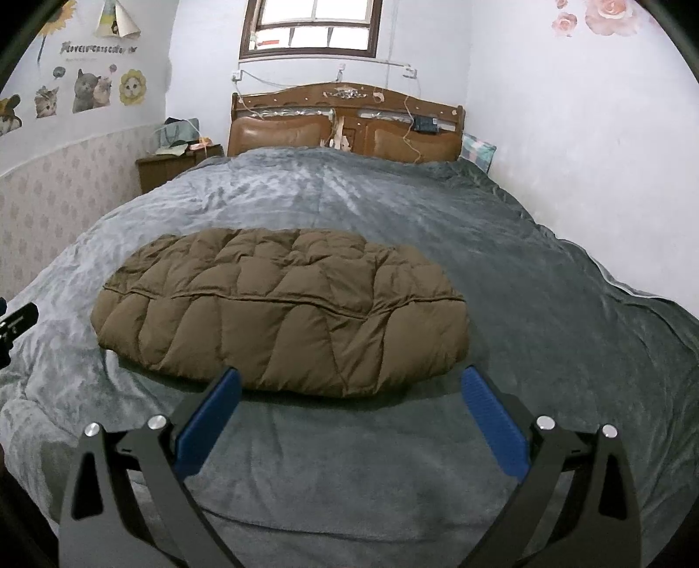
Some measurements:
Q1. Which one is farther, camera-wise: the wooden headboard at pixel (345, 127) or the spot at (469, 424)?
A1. the wooden headboard at pixel (345, 127)

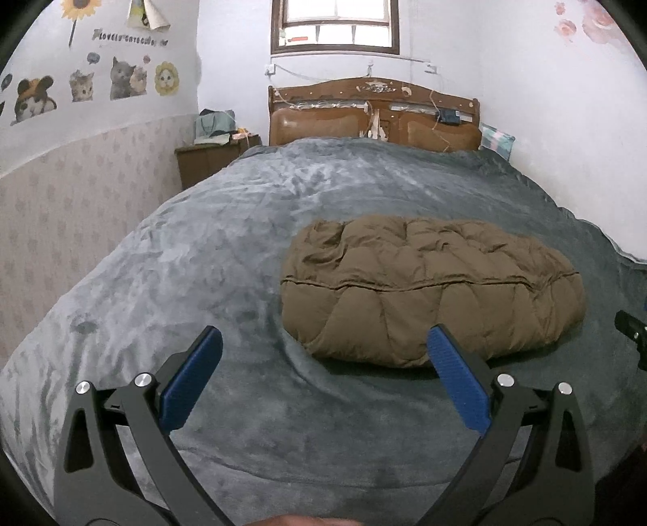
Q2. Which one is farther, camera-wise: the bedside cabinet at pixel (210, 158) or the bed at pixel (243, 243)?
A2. the bedside cabinet

